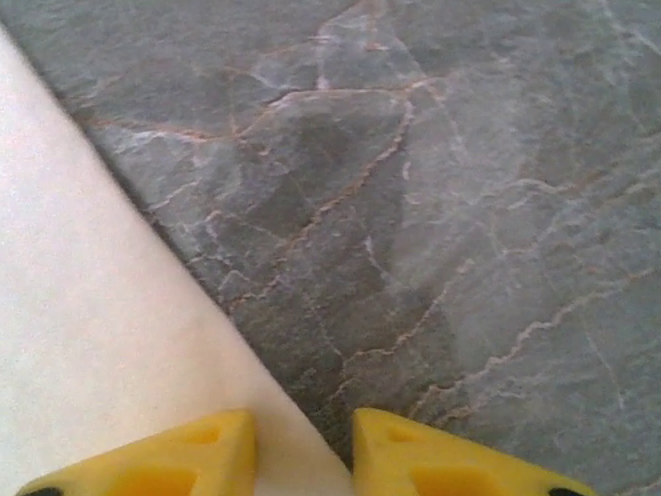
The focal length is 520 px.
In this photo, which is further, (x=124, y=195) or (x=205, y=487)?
(x=124, y=195)

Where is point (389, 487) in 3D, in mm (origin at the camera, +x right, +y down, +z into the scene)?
(7, 30, 66)

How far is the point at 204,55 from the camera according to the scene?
8.5 centimetres

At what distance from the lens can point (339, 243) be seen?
0.090 m

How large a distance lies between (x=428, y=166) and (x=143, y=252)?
0.051 meters

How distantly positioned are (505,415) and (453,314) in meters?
0.021

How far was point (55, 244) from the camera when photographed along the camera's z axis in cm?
8.9

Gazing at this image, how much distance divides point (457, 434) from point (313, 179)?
52 millimetres

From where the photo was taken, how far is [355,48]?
0.086 metres

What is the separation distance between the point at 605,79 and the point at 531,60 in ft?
0.042

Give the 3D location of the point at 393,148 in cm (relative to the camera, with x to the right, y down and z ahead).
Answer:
(1.1, -1.7, 8.8)

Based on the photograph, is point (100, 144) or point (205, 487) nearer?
point (205, 487)

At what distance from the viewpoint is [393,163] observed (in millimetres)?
88

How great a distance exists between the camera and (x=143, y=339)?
0.091m

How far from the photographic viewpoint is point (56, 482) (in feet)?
0.211

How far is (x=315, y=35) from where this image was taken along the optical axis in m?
0.085

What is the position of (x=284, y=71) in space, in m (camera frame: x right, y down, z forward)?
(-0.008, -0.029, 0.086)

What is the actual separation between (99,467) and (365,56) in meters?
0.073

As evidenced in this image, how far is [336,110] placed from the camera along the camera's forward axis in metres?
0.087
